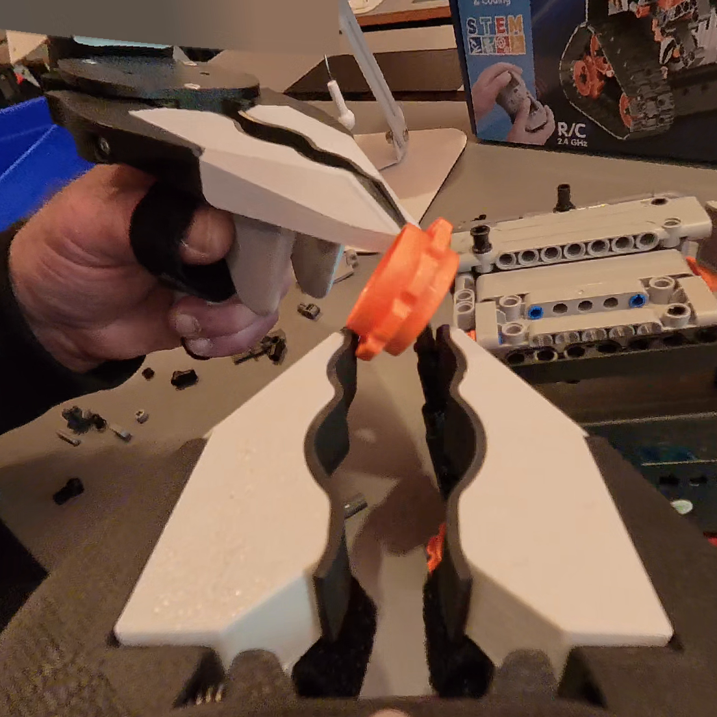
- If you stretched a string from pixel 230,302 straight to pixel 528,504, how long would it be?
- 18.0 cm
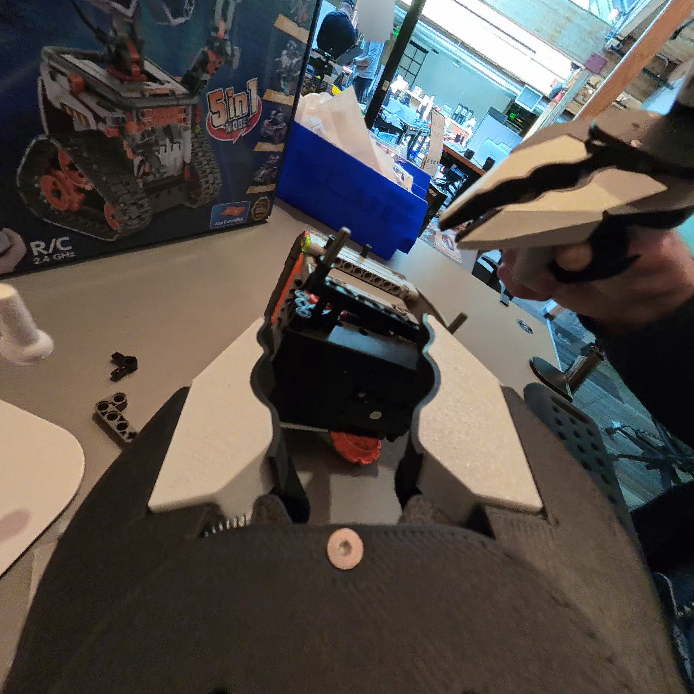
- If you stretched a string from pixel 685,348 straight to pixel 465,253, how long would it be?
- 187.4 cm
